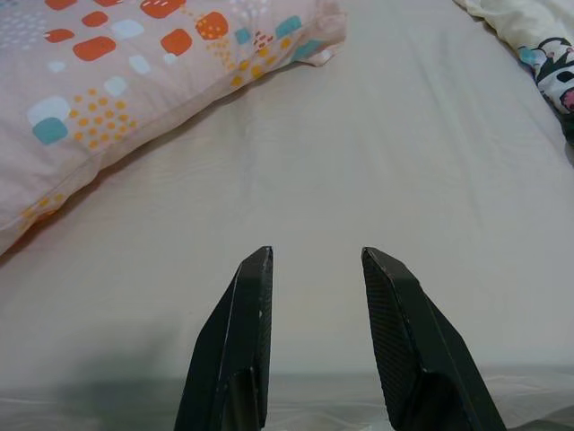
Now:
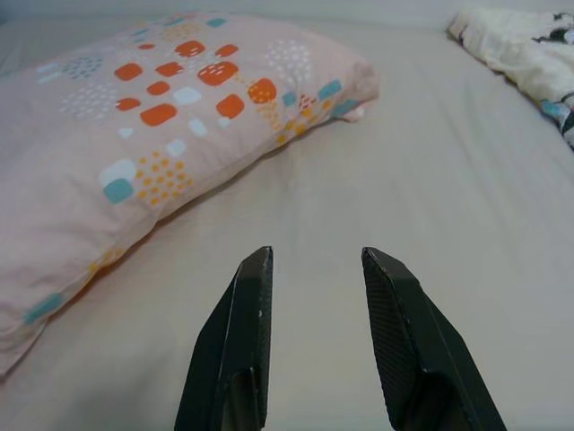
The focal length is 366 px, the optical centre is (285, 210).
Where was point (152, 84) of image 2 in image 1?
[88, 15]
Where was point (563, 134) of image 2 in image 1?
[538, 83]
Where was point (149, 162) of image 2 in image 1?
[85, 101]
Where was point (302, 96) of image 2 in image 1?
[257, 33]
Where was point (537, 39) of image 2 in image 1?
out of view
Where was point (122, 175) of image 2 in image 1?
[53, 114]
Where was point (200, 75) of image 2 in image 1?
[143, 7]
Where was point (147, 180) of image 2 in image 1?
[83, 121]
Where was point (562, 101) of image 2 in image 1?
[540, 47]
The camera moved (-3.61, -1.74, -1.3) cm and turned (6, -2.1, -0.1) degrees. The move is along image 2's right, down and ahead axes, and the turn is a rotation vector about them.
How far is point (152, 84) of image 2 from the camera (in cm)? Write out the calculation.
Same point in image 1: (88, 15)
Lens distortion: small
Without the rotation = (88, 15) rotated by (-6, 2.1, 0.1) degrees = (114, 64)
Shift in x = 114 - 152 = -38 px
Pixels from centre = 114 - 285 = -171 px
Depth = (focal length · move right - pixels from centre · move ahead) / shift = (366 · (-3.61) - (-171) · (-1.3)) / (-38) = (-1321.26 - 222.3) / (-38) = -1543.56 / (-38) = 40.6 cm
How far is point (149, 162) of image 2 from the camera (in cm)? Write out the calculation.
Same point in image 1: (85, 101)
Lens distortion: small
Without the rotation = (85, 101) rotated by (-6, 2.1, 0.1) degrees = (107, 143)
Shift in x = 107 - 149 = -42 px
Pixels from centre = 107 - 285 = -178 px
Depth = (focal length · move right - pixels from centre · move ahead) / shift = (366 · (-3.61) - (-178) · (-1.3)) / (-42) = (-1321.26 - 231.4) / (-42) = -1552.66 / (-42) = 37.0 cm
